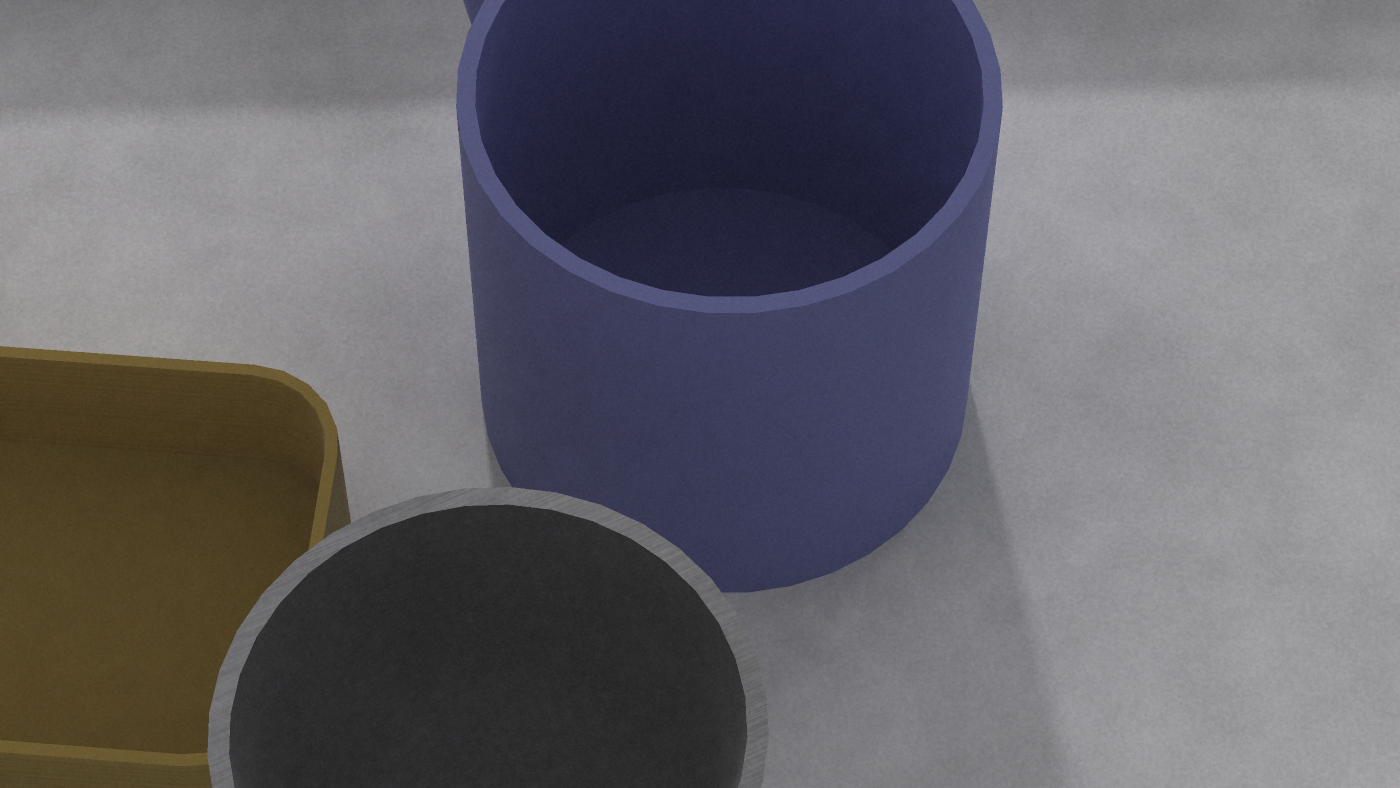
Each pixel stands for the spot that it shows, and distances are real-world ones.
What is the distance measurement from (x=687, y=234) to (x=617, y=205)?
0.014m

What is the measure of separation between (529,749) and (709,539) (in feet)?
0.179

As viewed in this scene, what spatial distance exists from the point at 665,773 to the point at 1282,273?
0.562 feet

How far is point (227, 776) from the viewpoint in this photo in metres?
0.492

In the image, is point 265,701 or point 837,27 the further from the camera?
point 837,27

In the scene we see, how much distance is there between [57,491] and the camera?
2.026 ft

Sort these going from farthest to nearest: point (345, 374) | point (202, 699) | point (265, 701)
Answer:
1. point (345, 374)
2. point (202, 699)
3. point (265, 701)

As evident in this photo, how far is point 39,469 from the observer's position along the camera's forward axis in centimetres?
62.0

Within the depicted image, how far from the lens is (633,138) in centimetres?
63.5

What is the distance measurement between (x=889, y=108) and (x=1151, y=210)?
6.7 cm

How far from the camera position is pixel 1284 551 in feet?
2.019

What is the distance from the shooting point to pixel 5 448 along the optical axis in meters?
0.622

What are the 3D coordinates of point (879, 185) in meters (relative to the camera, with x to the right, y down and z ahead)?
(0.032, -0.037, 0.634)

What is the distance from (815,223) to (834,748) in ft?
0.345

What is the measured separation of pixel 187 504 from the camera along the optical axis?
0.616 metres

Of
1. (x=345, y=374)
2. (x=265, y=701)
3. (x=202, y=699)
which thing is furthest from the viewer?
(x=345, y=374)

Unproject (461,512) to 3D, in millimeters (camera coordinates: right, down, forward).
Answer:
(-35, 17, 517)

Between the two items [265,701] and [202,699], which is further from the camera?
[202,699]

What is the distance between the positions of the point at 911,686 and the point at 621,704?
0.244 ft

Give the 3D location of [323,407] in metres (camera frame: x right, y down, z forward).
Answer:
(-0.063, 0.002, 0.595)

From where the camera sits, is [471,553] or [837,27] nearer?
[471,553]

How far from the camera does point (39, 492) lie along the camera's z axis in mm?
618

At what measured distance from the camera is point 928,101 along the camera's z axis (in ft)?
1.971
